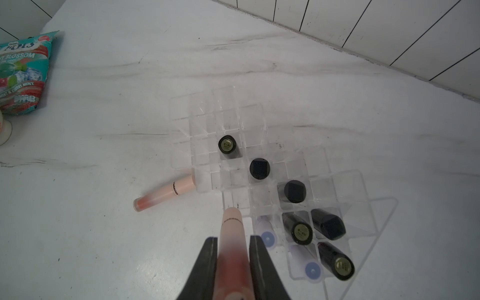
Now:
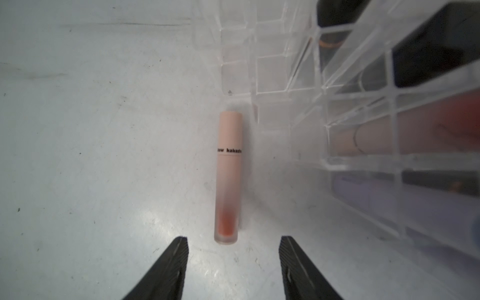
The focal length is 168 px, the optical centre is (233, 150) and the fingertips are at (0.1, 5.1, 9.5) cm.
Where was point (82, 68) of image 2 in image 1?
[107, 161]
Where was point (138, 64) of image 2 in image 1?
[143, 157]
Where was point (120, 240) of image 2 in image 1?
[130, 272]
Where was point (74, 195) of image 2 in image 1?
[99, 244]
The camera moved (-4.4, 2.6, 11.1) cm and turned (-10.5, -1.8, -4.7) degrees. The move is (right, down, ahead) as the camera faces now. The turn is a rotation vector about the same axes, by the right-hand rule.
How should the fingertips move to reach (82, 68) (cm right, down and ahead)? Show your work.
Match in image 1: (107, 161)
Lens distortion: small, but non-square pixels can throw off triangulation
Depth ~ 16.8 cm
Right of the camera ~ -15.1 cm
Down from the camera ~ -7.6 cm
Offset = (right, down, depth) - fingertips = (-15.1, -7.6, 16.8) - (0.1, 5.1, 9.5) = (-15.2, -12.7, 7.3) cm
Would closing now pinch that exact spot? no
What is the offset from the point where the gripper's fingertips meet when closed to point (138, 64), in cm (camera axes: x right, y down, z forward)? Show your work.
Match in image 1: (143, 157)
Lens distortion: small, but non-square pixels can throw off triangulation
Depth ~ 15.8 cm
Right of the camera ~ -8.8 cm
Down from the camera ~ -7.5 cm
Offset = (right, down, depth) - fingertips = (-8.8, -7.5, 15.8) - (0.1, 5.1, 9.5) = (-8.9, -12.6, 6.3) cm
Would closing now pinch that exact spot? no
